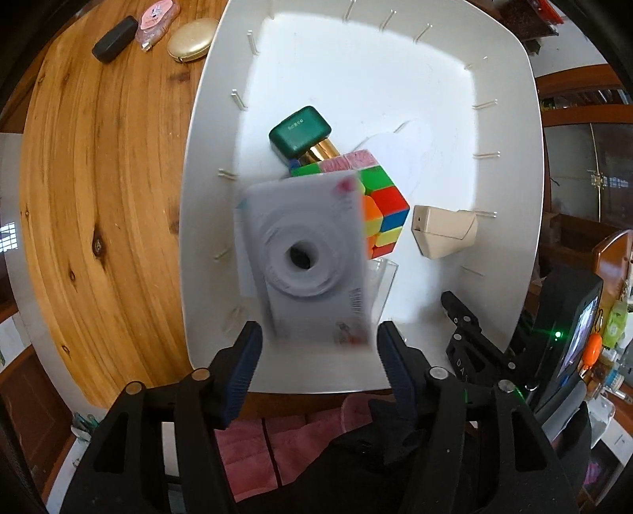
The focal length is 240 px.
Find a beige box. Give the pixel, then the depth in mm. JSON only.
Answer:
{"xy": [442, 233], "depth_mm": 184}

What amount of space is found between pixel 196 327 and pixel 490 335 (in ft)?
0.777

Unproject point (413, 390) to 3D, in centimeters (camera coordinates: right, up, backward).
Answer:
(3.1, -4.1, -6.7)

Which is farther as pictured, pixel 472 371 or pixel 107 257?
pixel 107 257

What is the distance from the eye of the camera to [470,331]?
165 millimetres

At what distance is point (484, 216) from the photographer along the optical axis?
7.56 inches

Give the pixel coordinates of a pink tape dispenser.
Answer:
[154,23]

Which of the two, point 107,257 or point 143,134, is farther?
point 107,257

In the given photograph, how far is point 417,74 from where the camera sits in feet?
0.549

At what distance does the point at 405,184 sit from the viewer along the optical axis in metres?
0.180

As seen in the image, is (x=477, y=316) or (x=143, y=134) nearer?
(x=143, y=134)

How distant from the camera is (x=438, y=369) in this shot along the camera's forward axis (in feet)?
0.242

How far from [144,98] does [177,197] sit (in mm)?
114

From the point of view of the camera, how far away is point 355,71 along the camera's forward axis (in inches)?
6.43

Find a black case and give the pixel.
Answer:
(112, 40)

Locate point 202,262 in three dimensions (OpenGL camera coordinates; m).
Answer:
(-0.068, 0.001, -0.132)

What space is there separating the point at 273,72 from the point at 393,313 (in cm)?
25.0

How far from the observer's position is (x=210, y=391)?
0.067 meters

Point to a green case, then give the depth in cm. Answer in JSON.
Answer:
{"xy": [300, 129], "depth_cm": 14.0}

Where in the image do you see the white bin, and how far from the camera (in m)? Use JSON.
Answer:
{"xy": [395, 63], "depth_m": 0.163}

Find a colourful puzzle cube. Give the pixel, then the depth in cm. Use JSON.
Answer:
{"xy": [379, 206], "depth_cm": 12.8}

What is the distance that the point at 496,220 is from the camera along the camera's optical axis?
177 millimetres

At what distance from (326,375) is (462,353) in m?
0.104
